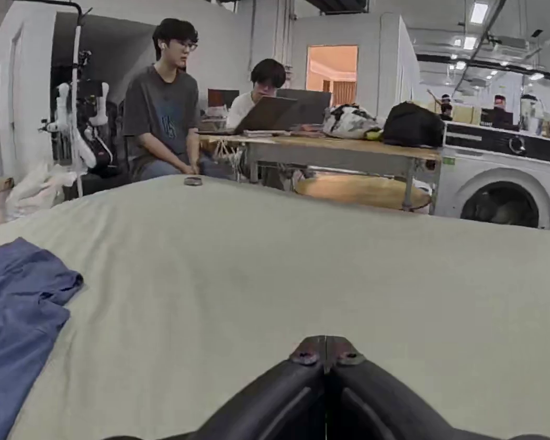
How far away from the viewer does the point at (293, 13) sit? Answer in feet. Round it. Format: JSON Answer: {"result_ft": 18}
what is the distance from camera to the point at (503, 22) minus the distance to the point at (258, 168)
Answer in feet. Round it. Format: JSON Answer: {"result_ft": 11}
Tell me how far into the scene the point at (191, 379) sits, measured from the camera. Answer in feet. Round it. Format: JSON Answer: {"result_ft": 1}
From where the camera is, is the point at (423, 251) the more distant one compared to the point at (330, 85)? Format: JSON Answer: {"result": false}
